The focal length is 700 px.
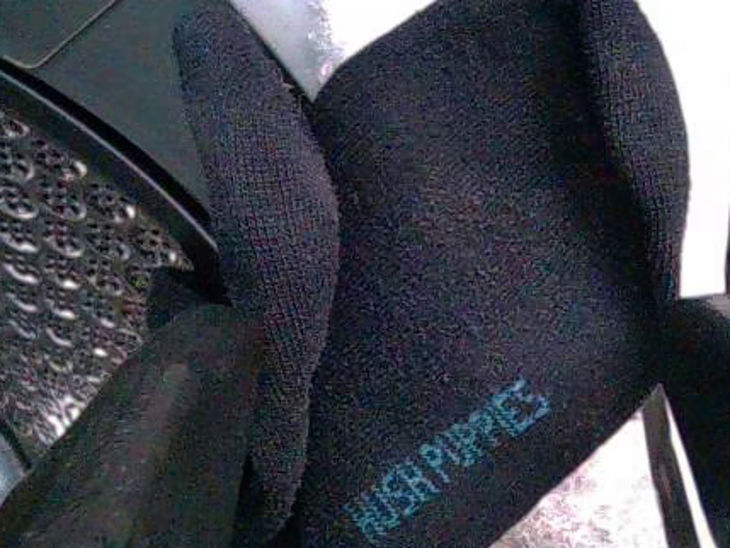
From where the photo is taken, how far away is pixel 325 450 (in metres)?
0.111

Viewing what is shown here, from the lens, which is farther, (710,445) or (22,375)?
(22,375)

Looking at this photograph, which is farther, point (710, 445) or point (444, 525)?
point (444, 525)

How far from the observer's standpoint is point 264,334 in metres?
0.101

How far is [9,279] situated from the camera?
38.9cm

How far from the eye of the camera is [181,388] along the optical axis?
0.074m

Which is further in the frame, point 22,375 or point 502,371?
point 22,375

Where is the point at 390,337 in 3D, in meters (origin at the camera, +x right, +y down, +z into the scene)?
(0.004, 0.010, 0.111)

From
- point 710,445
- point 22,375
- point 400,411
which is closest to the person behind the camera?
point 710,445

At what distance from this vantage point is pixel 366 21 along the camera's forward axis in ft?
0.438

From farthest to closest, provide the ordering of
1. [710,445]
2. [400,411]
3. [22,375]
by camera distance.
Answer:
[22,375] → [400,411] → [710,445]

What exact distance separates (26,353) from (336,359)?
14.65 inches

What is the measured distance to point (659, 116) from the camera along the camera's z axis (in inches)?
3.71

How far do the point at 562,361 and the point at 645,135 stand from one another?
0.117 feet

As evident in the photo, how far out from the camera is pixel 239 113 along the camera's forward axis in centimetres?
10.4

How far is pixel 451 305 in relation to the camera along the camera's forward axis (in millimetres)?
108

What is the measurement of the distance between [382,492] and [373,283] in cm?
3.3

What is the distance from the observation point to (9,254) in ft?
1.220

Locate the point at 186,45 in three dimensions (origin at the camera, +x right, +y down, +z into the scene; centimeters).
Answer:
(-2.8, -3.6, 11.3)

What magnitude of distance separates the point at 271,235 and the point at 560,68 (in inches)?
2.05

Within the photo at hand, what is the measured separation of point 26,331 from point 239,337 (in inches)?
14.55

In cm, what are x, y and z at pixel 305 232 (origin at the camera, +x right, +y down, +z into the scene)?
(-0.8, -0.6, 10.2)
